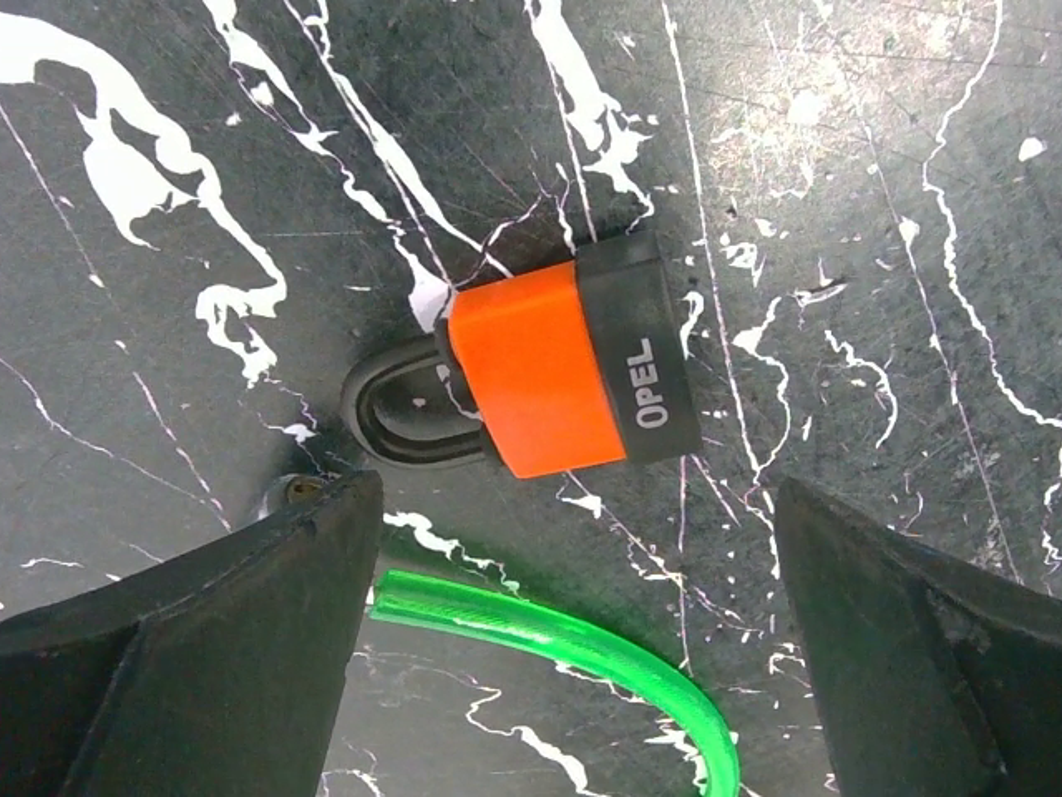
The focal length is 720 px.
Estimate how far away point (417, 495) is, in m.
0.17
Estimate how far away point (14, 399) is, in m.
0.15
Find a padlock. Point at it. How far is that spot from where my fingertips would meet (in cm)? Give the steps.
Where the fingertips would meet: pixel (574, 491), depth ≈ 14.9 cm
Padlock: pixel (556, 347), depth ≈ 13.1 cm
Forward = object depth - fingertip depth = 13.1 - 14.9 = -1.8 cm
Right of the fingertips ≈ -0.3 cm
Down from the fingertips ≈ -2.8 cm
Straight-line distance = √(forward² + right² + down²) = √((-1.8)² + (-0.3)² + (-2.8)²) = 3.3 cm
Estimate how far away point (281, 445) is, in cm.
16.3
